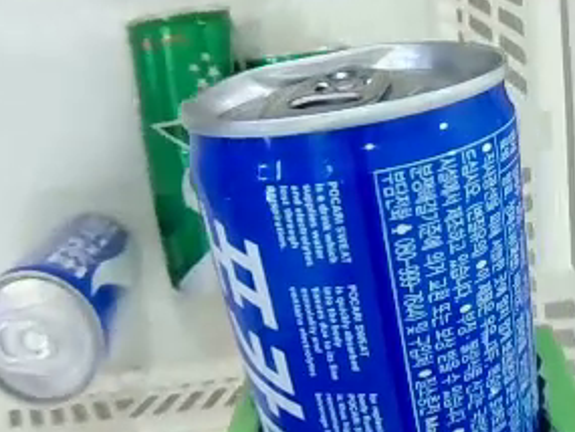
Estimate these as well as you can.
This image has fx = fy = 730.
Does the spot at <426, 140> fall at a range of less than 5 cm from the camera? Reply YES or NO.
NO

